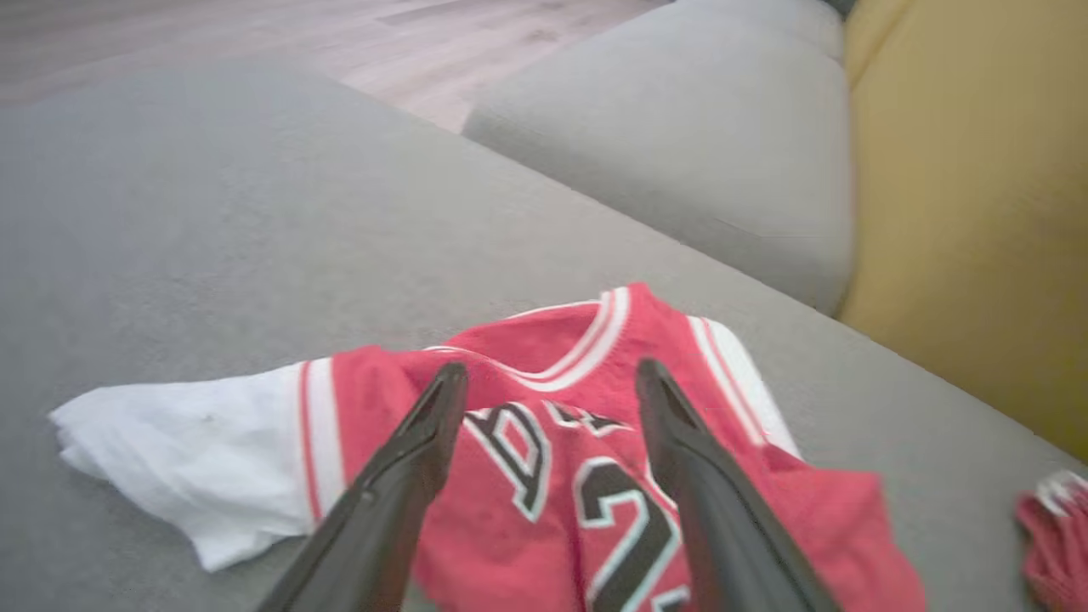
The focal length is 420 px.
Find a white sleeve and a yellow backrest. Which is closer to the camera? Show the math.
White sleeve: at (190, 443), depth ≈ 18.0 cm
Yellow backrest: at (965, 66), depth ≈ 53.9 cm
Depths: 18.0 < 53.9
Closer to the camera: white sleeve
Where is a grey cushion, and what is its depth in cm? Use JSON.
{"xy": [255, 226], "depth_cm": 28.1}
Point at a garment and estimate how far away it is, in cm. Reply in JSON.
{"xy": [235, 453], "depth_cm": 17.8}
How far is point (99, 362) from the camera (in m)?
0.21
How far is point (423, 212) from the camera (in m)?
0.33
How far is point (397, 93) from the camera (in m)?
1.24
